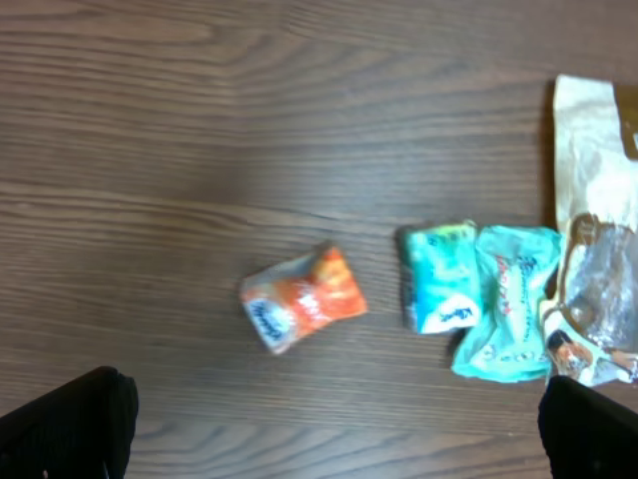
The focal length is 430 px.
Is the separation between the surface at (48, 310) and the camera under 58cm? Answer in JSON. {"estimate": true}
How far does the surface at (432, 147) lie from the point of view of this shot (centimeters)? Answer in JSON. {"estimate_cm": 31.7}
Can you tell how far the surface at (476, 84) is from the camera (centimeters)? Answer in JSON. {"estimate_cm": 31.7}
